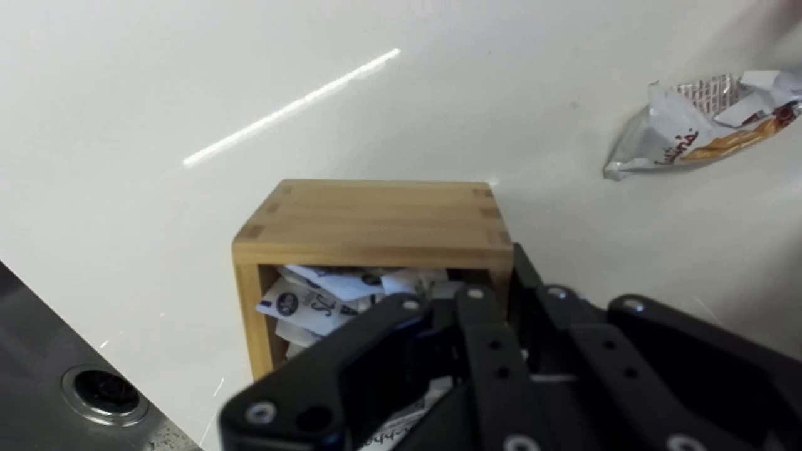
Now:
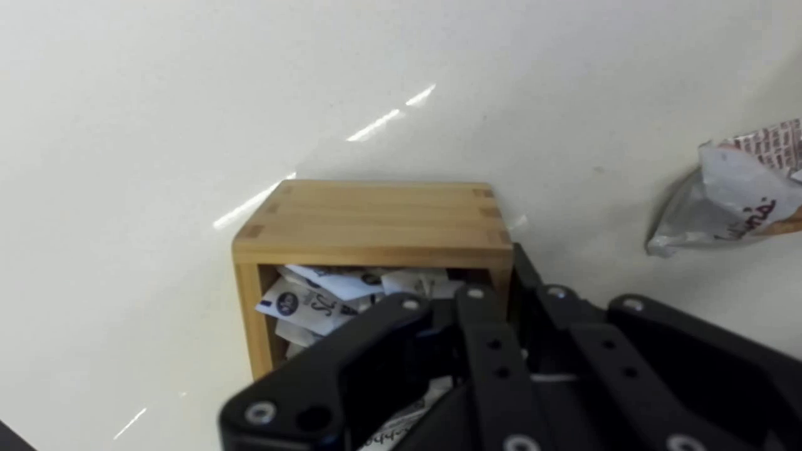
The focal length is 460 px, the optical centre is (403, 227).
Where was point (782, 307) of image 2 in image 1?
[700, 226]
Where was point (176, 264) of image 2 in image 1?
[215, 164]
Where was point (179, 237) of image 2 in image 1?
[221, 140]
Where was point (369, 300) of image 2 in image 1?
moved
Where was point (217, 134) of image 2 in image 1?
[263, 50]
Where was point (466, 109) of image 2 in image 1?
[474, 46]
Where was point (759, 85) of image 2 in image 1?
[700, 45]
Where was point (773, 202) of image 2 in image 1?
[696, 132]
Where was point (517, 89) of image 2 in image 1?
[517, 33]
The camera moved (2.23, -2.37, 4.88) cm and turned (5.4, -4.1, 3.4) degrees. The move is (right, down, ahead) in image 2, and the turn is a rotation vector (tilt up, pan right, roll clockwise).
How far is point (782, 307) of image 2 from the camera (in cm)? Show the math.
Match in image 1: (700, 226)
Lens distortion: small
Corrected for the turn = (700, 226) rotated by (-5.4, 4.1, -3.4) degrees = (751, 251)
Disparity in y = 251 - 307 = -56 px
Pixels from centre = 251 - 227 = 24 px
Depth = (focal length * move down - pixels from centre * move ahead) / disparity = (460 * (-2.37) - 24 * 4.88) / (-56) = (-1090.2 - 117.12) / (-56) = -1207.32 / (-56) = 21.6 cm
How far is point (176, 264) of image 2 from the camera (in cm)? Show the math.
Match in image 1: (215, 164)
Lens distortion: small
Corrected for the turn = (215, 164) rotated by (-5.4, 4.1, -3.4) degrees = (252, 219)
Disparity in x = 252 - 176 = 76 px
Pixels from centre = 252 - 403 = -151 px
Depth = (focal length * move right - pixels from centre * move ahead) / disparity = (460 * 2.23 - (-151) * 4.88) / 76 = (1025.8 - (-736.88)) / 76 = 1762.68 / 76 = 23.2 cm
